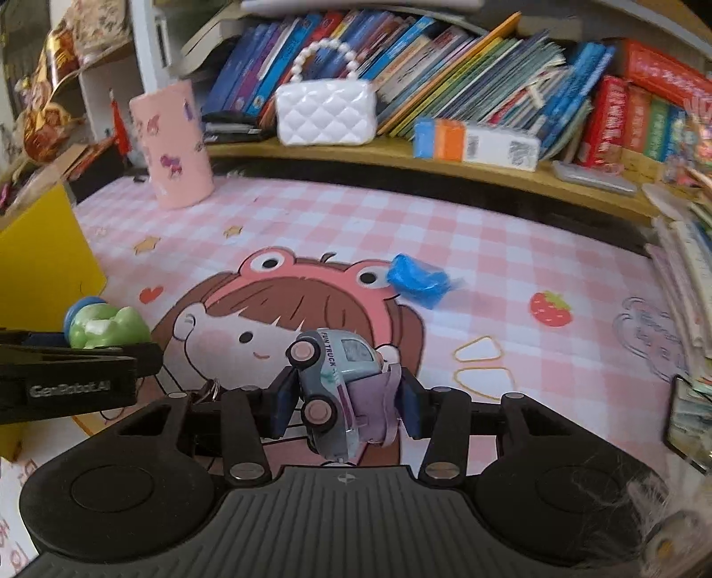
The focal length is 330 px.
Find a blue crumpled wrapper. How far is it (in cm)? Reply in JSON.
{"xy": [418, 278], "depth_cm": 21.5}
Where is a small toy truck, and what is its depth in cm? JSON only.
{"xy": [338, 387], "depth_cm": 11.7}
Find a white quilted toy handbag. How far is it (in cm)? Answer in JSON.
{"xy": [325, 111], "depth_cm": 36.3}
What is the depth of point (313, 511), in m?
0.046
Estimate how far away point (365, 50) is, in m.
0.340
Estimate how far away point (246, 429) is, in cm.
7.2
